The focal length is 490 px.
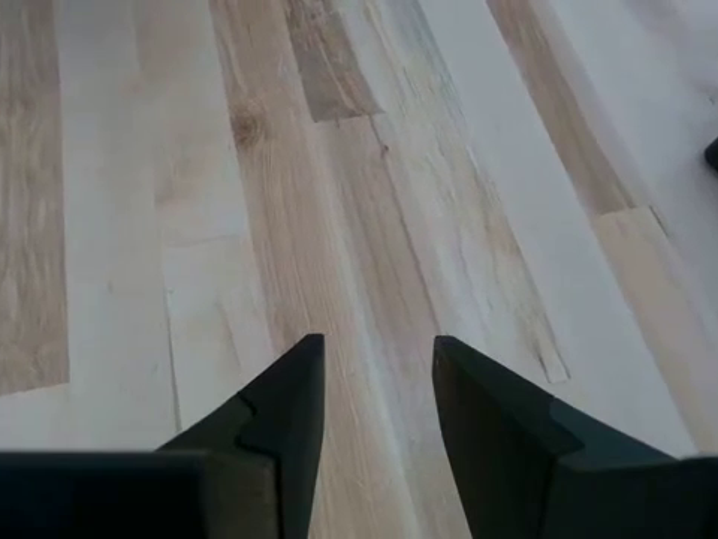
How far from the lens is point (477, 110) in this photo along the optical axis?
0.28m

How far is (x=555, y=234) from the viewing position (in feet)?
0.84

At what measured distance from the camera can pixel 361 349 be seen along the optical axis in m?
0.22

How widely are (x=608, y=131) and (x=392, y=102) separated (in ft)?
0.42

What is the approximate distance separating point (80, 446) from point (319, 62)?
23.2 centimetres

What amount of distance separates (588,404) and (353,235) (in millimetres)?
134

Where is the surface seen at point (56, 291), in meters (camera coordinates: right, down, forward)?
(-0.138, 0.010, 0.213)

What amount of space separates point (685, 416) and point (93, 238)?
0.948 feet

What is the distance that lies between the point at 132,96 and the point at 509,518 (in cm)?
27.1

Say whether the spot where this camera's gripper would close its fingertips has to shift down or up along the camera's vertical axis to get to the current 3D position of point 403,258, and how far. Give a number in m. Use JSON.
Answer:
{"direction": "up", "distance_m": 0.024}

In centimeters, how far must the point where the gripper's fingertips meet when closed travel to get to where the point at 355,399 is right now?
11.0

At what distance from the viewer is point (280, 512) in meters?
0.06

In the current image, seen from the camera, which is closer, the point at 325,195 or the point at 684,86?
the point at 325,195

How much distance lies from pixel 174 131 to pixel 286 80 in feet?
0.23

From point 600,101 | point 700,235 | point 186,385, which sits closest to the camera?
point 186,385

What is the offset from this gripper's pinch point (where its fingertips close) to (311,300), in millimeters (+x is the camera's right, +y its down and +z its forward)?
(-27, -4, 118)

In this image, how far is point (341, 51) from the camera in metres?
0.29

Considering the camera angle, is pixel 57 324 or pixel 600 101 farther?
pixel 600 101

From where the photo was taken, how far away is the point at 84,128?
247mm

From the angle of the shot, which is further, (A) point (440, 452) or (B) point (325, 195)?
(B) point (325, 195)

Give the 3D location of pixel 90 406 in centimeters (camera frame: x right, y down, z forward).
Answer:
(-11.3, 5.8, 19.7)

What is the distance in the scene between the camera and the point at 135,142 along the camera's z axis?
247mm

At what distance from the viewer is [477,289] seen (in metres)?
0.24

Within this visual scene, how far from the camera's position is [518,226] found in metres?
0.26

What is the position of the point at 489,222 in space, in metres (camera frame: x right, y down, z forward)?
(0.067, -0.024, 0.255)

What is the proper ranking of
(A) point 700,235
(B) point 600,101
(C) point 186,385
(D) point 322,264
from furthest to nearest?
(B) point 600,101 → (A) point 700,235 → (D) point 322,264 → (C) point 186,385

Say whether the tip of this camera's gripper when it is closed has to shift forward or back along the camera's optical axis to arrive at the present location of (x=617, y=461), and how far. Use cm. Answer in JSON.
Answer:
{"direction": "back", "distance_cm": 5.2}
